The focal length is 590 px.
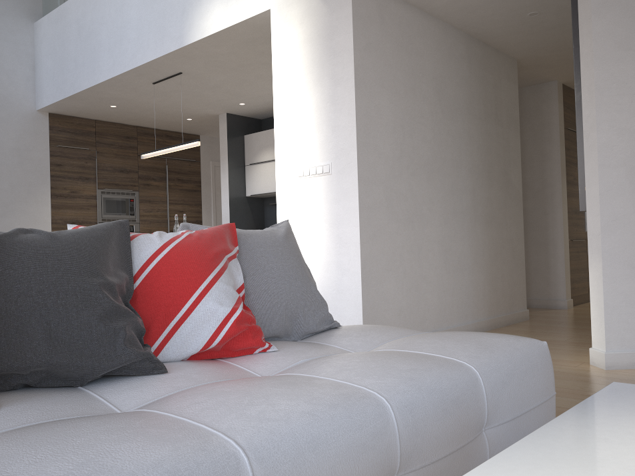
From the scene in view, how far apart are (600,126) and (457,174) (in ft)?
4.74

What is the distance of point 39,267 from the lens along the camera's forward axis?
140 cm

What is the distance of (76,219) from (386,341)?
248 inches

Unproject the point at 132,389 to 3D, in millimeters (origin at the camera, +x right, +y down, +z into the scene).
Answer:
(-427, 350, 1356)

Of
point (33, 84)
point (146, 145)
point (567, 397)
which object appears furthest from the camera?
point (146, 145)

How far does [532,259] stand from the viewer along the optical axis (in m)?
6.68

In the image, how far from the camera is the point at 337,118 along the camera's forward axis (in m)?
3.89

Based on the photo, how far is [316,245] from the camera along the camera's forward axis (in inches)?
158

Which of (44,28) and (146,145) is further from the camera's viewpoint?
(146,145)

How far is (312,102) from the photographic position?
403 centimetres

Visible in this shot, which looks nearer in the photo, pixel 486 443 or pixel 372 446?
pixel 372 446

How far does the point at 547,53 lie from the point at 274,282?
4.65 m

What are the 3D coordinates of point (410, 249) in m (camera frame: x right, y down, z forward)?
(0.66, 0.09, 4.20)

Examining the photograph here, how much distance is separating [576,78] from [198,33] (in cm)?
295

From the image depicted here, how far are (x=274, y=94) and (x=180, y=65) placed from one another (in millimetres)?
1673

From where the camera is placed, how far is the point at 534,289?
6664 millimetres

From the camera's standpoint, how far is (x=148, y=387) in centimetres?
137

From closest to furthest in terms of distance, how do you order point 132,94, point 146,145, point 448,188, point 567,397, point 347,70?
1. point 567,397
2. point 347,70
3. point 448,188
4. point 132,94
5. point 146,145

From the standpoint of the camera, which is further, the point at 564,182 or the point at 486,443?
the point at 564,182

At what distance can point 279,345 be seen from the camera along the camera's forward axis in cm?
183

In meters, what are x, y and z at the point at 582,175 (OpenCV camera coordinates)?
(1.60, -0.38, 3.59)

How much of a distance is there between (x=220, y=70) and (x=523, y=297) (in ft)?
11.9

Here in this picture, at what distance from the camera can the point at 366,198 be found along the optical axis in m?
3.84
